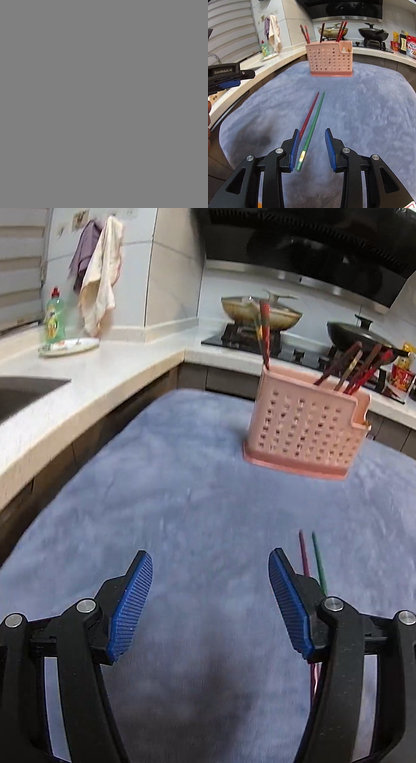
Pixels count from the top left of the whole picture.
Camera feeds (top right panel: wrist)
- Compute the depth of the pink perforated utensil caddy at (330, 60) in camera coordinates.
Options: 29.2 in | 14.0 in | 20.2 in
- 14.0 in
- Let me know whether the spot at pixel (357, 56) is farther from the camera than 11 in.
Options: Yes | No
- Yes
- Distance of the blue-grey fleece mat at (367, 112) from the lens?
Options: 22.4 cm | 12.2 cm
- 22.4 cm
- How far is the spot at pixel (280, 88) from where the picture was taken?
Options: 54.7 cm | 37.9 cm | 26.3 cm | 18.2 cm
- 37.9 cm
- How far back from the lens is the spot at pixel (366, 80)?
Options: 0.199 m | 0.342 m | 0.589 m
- 0.342 m
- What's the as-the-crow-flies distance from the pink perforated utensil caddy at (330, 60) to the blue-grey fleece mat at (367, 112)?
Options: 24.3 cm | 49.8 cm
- 24.3 cm
